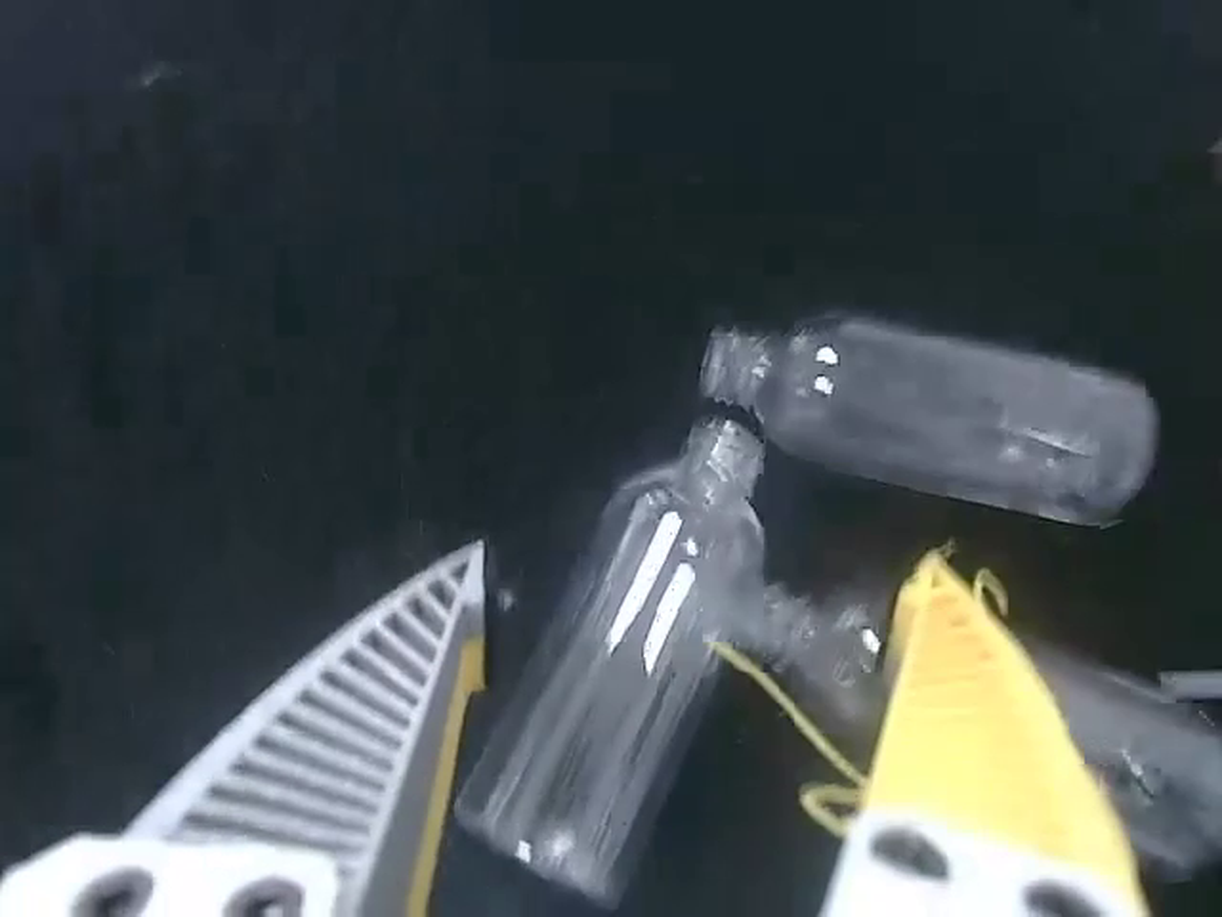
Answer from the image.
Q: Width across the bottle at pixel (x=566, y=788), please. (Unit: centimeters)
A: Best guess: 3.8 cm.
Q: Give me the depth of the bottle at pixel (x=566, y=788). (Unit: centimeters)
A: Roughly 18.8 cm.
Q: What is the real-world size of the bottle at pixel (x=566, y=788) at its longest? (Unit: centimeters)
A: That's around 11.1 cm.
